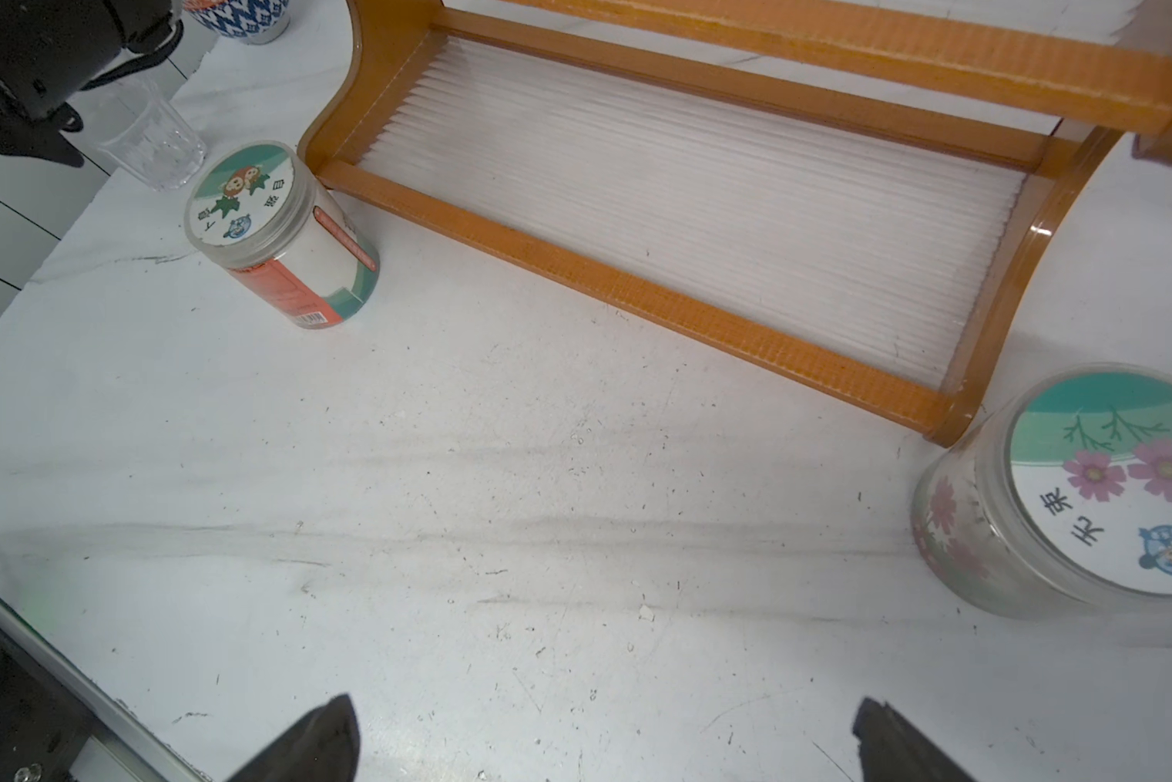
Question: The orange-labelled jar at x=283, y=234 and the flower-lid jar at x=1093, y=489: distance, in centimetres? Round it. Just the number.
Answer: 42

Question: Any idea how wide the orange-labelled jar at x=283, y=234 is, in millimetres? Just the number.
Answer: 80

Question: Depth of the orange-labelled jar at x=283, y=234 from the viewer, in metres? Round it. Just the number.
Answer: 0.32

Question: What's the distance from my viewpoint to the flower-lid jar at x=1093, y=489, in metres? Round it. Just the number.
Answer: 0.18

